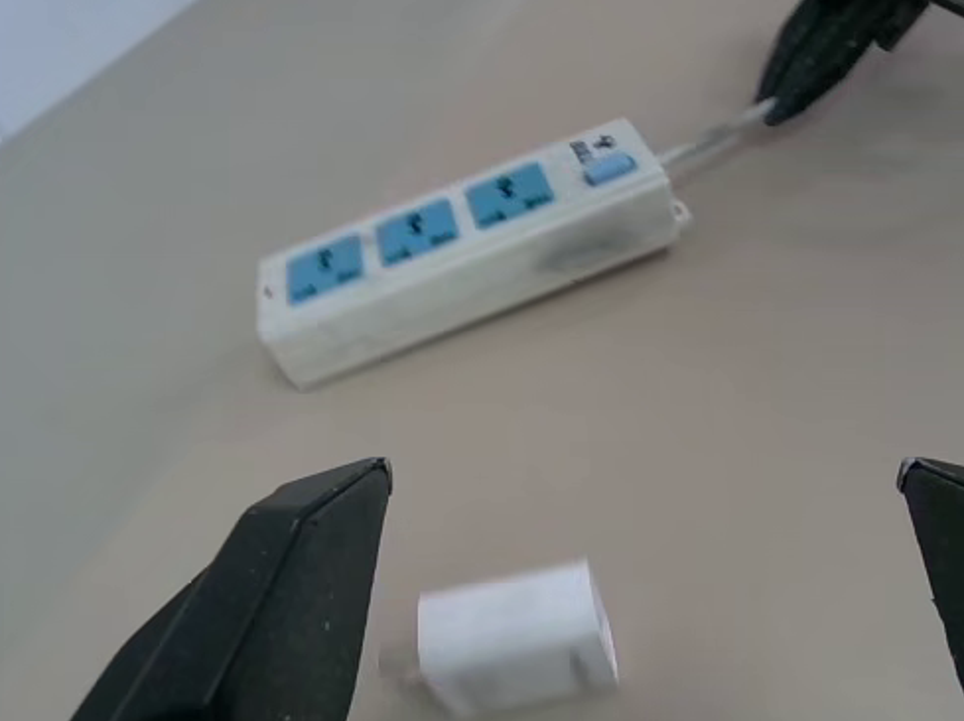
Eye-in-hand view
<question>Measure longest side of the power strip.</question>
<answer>16.5 centimetres</answer>
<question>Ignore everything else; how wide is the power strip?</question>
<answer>5.6 centimetres</answer>
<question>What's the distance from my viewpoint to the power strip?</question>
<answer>29.5 centimetres</answer>
